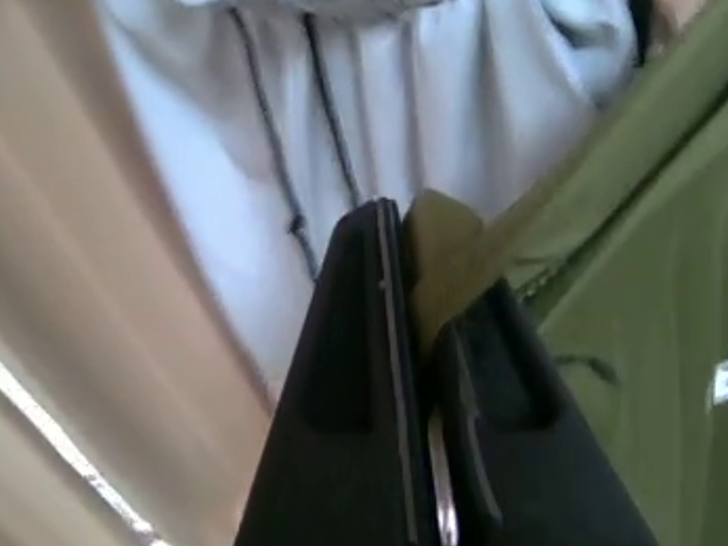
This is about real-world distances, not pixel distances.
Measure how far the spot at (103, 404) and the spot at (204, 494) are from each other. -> Approx. 279 mm.
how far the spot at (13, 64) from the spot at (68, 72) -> Approx. 41 mm.
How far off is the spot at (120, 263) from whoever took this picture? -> Approx. 690 mm.
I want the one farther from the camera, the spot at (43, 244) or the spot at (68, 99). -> The spot at (43, 244).
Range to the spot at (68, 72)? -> Approx. 539 mm.
